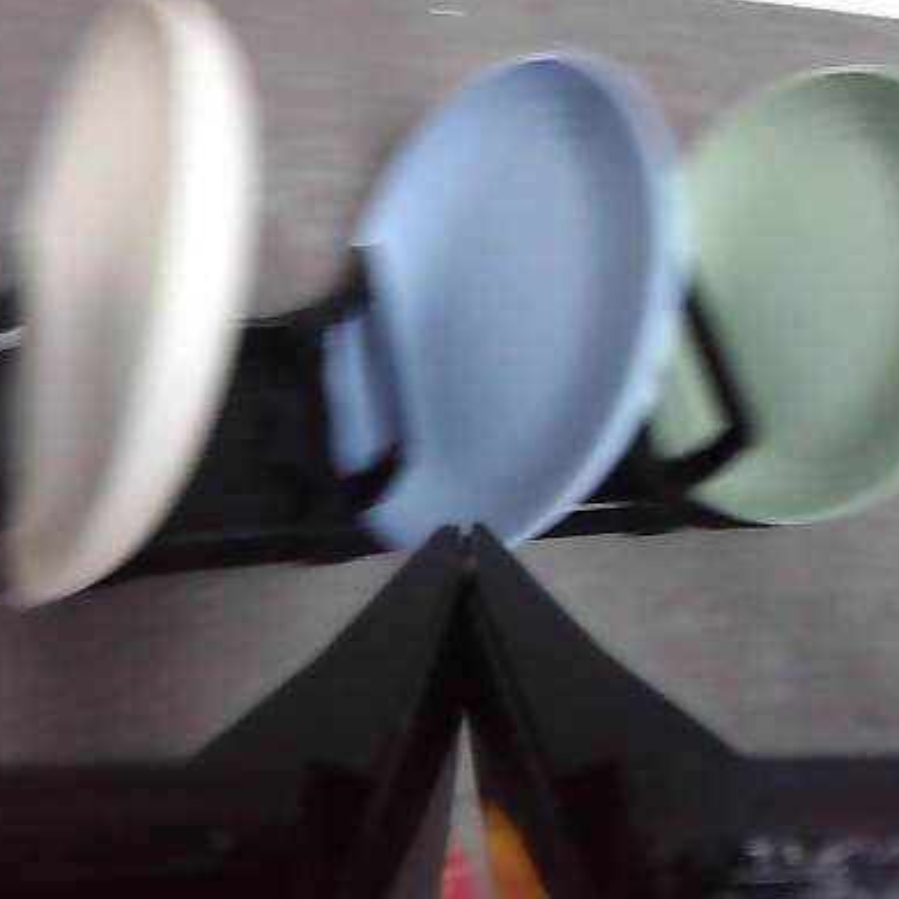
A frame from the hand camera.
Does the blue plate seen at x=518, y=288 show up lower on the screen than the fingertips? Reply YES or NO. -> NO.
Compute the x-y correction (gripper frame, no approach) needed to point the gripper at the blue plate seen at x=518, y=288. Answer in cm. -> The gripper should go 2.3 cm to the right and 5.6 cm down.
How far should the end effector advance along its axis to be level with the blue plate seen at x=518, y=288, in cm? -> 30.5 cm more.
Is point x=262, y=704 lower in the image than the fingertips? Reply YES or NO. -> YES.
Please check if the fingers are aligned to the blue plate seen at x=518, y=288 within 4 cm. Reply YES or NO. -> NO
